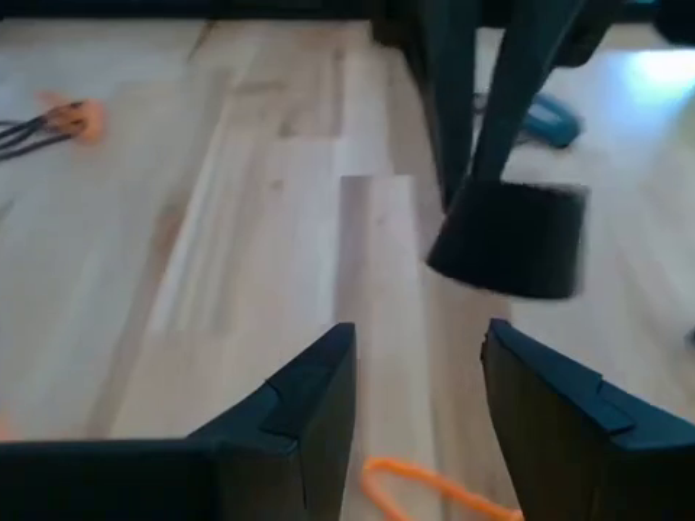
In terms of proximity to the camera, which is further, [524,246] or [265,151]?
[265,151]

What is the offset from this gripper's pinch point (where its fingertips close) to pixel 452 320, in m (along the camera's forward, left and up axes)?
(0.117, -0.032, -0.010)

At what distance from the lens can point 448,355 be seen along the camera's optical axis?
21.3 centimetres

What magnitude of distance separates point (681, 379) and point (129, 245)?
282mm

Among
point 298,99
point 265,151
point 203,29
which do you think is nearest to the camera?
point 265,151

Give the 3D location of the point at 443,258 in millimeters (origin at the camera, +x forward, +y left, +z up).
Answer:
(88, -18, 0)

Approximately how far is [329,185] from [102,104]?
7.57 inches

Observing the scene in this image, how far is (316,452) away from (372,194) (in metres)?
0.230

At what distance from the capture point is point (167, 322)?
231mm

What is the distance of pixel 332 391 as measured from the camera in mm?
73

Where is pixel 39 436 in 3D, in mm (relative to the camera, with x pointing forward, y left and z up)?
(198, 124, -71)

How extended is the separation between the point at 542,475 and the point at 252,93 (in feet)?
1.127

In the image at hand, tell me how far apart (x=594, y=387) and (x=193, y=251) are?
22.6cm

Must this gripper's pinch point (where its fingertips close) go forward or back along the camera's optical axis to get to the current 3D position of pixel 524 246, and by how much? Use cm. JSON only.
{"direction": "back", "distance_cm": 2.9}

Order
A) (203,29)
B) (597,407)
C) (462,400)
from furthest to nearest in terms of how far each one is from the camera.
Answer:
(203,29), (462,400), (597,407)

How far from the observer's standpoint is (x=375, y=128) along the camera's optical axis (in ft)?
1.072

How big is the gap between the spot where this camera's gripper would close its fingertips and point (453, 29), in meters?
0.076

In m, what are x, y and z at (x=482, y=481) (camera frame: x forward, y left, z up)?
(0.178, -0.052, -0.085)

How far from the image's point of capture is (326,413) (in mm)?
70

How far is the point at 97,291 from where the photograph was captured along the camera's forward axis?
24.4cm

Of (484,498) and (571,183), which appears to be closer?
(484,498)

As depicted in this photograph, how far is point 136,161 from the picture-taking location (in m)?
0.311

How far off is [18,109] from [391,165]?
0.900 feet

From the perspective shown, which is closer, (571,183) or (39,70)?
(571,183)

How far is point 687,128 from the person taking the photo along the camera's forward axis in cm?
31.8

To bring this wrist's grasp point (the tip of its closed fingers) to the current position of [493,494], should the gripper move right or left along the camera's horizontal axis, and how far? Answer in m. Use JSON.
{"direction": "right", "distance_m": 0.037}

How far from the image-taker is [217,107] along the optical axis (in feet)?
1.145
